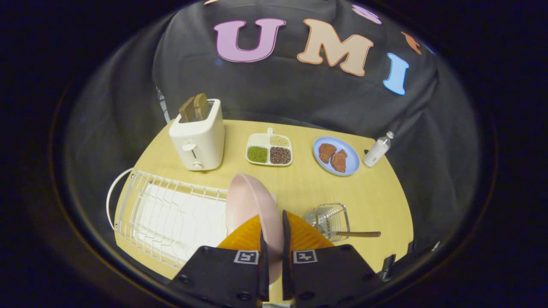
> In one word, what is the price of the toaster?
Unknown
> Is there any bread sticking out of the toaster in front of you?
Yes, there is bread sticking out of the top of the toaster.
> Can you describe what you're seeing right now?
My gripper is over a light wooden table holding a pink dish, with a white dish rack, a toaster with bread, a divided dish of small items, a blue plate of brown food and a wire basket around it, in front of a dark curtain with colourful letters.
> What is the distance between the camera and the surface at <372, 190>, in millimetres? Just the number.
426
